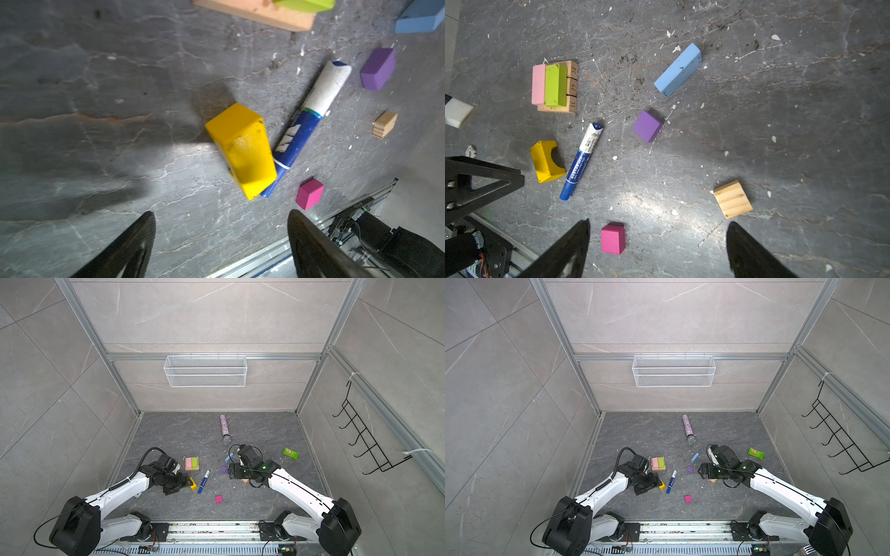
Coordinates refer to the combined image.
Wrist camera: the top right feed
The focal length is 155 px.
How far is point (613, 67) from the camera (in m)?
0.241
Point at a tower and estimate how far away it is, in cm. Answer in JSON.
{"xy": [553, 86], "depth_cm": 24.1}
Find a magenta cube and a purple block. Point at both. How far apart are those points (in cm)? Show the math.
Magenta cube: at (613, 237), depth ≈ 21.6 cm
Purple block: at (647, 126), depth ≈ 20.3 cm
Offset across the image ≈ 15.3 cm
Depth offset = 21.6 - 20.3 = 1.3 cm
Total distance = √(offset across the image² + depth offset²) = √(15.3² + 1.3²) = 15.4 cm
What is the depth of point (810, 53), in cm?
16.1
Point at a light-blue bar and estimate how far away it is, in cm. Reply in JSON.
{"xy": [678, 69], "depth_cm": 17.8}
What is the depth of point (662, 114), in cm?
21.3
